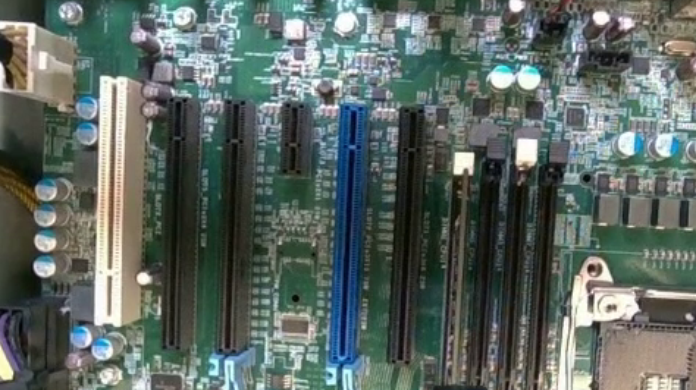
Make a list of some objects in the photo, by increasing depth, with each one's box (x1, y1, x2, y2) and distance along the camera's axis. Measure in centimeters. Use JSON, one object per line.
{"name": "black expansion slot", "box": [468, 139, 507, 386], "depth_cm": 19.1}
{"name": "white expansion slot", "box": [94, 76, 147, 325], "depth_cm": 19.5}
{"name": "black expansion slot", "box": [280, 101, 313, 177], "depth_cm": 19.9}
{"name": "black expansion slot", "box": [217, 100, 257, 353], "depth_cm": 19.9}
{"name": "black expansion slot", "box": [388, 107, 426, 364], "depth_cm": 20.0}
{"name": "blue expansion slot", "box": [327, 104, 369, 368], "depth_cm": 20.1}
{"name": "black expansion slot", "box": [162, 98, 201, 350], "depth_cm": 20.5}
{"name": "black memory slot", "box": [443, 170, 471, 384], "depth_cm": 20.9}

